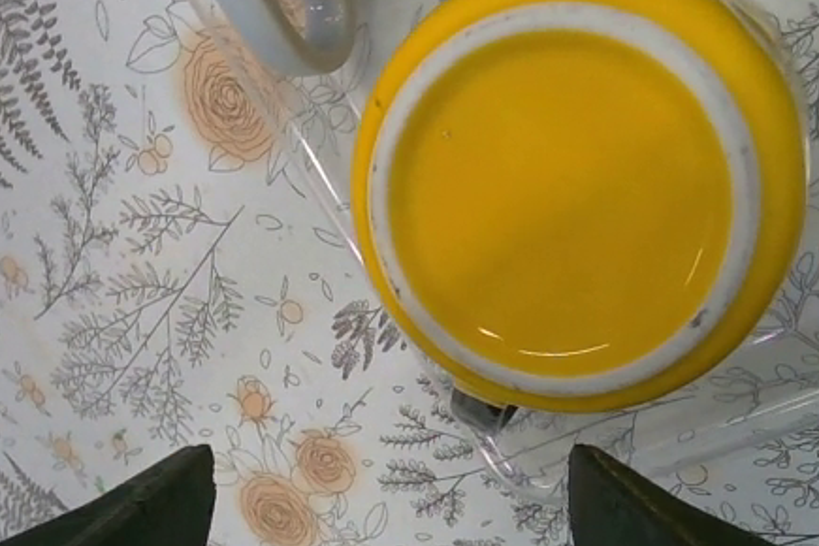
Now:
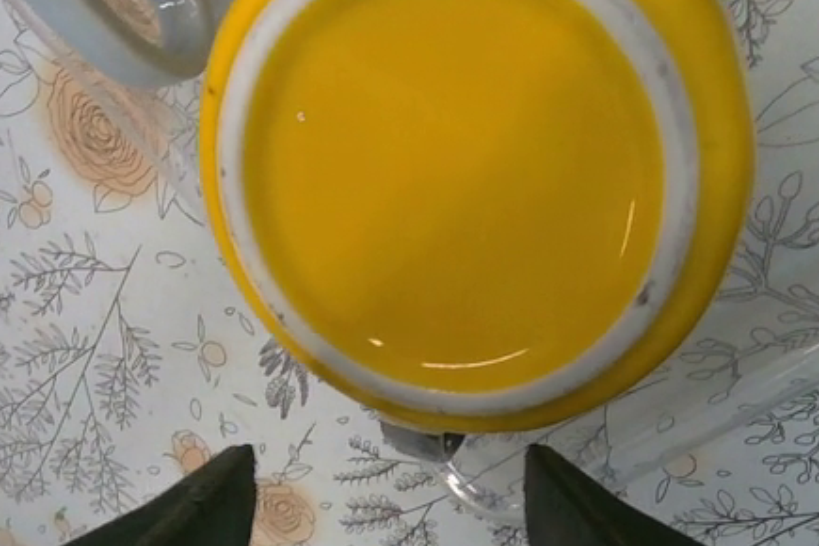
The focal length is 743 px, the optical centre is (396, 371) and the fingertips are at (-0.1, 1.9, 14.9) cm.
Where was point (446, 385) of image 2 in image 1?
[522, 367]
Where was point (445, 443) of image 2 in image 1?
[504, 417]
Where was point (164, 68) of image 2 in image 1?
[311, 63]
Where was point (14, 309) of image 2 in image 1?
[115, 244]
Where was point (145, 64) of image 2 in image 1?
[297, 58]
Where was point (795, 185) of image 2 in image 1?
out of view
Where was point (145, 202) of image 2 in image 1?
[256, 168]
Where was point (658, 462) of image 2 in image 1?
[673, 468]
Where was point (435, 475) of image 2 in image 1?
[475, 449]
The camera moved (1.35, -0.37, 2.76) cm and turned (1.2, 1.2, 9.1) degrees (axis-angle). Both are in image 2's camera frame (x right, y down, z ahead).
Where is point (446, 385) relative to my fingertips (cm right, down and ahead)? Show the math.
Same point in image 1: (522, 367)
Lens distortion: small
With the camera's turn undone = (522, 367) rotated by (-1.2, -1.2, -9.1) degrees = (505, 364)
Shift in x = 505 - 446 = 59 px
Pixels from centre = 505 - 396 = 109 px
Depth = (focal length · move right - pixels from centre · move ahead) / shift = (743 · 1.35 - 109 · 2.76) / 59 = (1003.05 - 300.84) / 59 = 702.21 / 59 = 11.9 cm
Right of the camera = (x - centre x) · depth / focal length = (446 - 396) · 11.9 / 743 = 0.8 cm
Down from the camera = (y - centre y) · depth / focal length = (385 - 371) · 11.9 / 743 = 0.2 cm
From the fingertips = (right, down, depth) - fingertips = (0.8, 0.2, 11.9) - (-0.1, 1.9, 14.9) = (0.9, -1.7, -3.0) cm
Between the fingers? no
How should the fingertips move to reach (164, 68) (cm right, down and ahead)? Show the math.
Same point in image 1: (311, 63)
Lens distortion: small
With the camera's turn undone = (311, 63) rotated by (-1.2, -1.2, -9.1) degrees = (250, 98)
Shift in x = 250 - 164 = 86 px
Pixels from centre = 250 - 396 = -146 px
Depth = (focal length · move right - pixels from centre · move ahead) / shift = (743 · 1.35 - (-146) · 2.76) / 86 = (1003.05 - (-402.96)) / 86 = 1406.01 / 86 = 16.3 cm
Right of the camera = (x - centre x) · depth / focal length = (164 - 396) · 16.3 / 743 = -5.1 cm
Down from the camera = (y - centre y) · depth / focal length = (68 - 371) · 16.3 / 743 = -6.6 cm
From the fingertips = (right, down, depth) - fingertips = (-5.1, -6.6, 16.3) - (-0.1, 1.9, 14.9) = (-5.0, -8.5, 1.4) cm
Between the fingers? no
